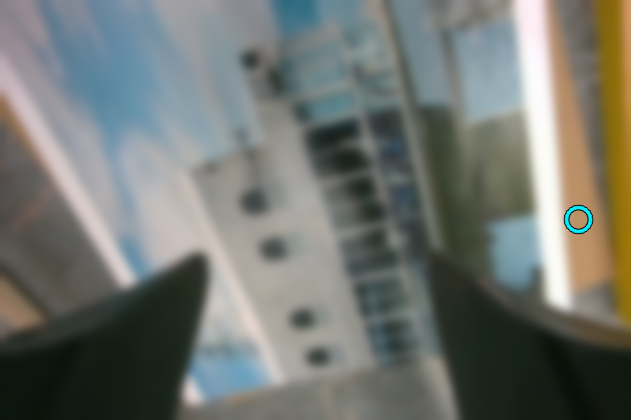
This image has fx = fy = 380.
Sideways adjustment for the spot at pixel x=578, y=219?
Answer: It's 16.0 cm right.
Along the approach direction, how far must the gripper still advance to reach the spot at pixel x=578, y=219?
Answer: 6.0 cm ahead.
